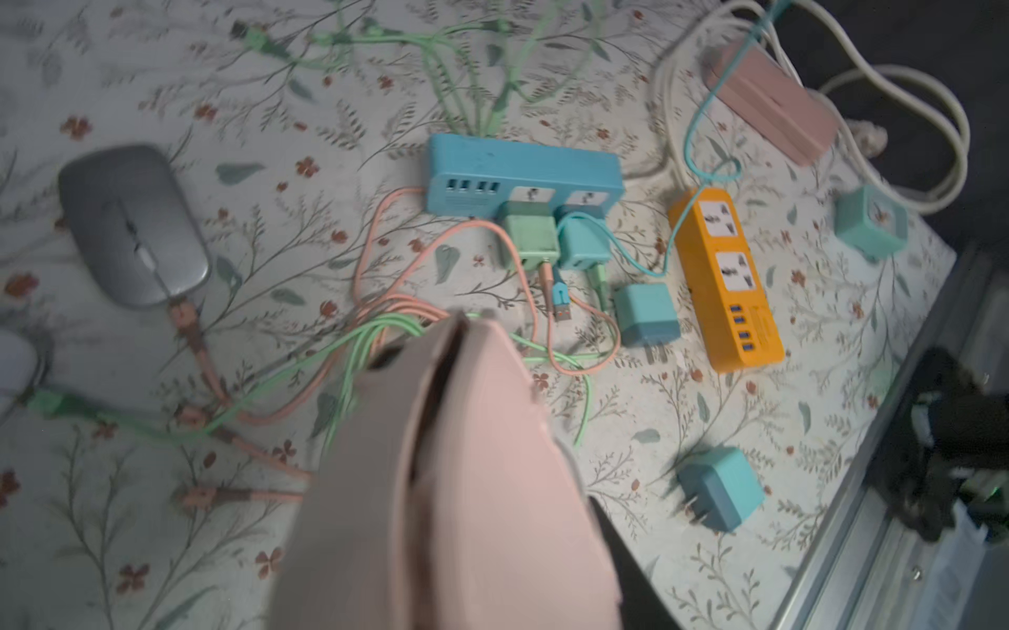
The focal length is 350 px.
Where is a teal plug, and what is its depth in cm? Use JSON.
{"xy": [720, 482], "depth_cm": 25.2}
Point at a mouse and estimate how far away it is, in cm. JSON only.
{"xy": [131, 224], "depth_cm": 20.9}
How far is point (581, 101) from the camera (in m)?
0.371
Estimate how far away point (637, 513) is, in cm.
25.7
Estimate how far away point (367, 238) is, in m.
0.265
